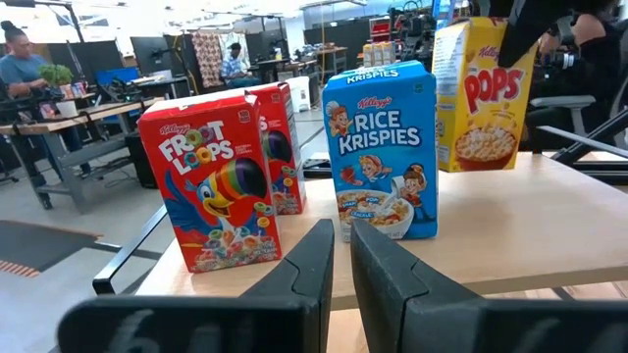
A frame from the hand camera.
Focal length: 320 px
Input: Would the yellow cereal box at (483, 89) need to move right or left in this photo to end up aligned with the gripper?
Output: left
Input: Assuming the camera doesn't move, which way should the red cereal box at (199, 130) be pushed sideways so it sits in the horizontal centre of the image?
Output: right
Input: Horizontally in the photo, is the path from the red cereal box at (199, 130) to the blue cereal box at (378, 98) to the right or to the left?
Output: right
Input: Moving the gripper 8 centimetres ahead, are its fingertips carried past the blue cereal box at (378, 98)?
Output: no
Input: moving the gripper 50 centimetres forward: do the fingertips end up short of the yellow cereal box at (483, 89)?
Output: no
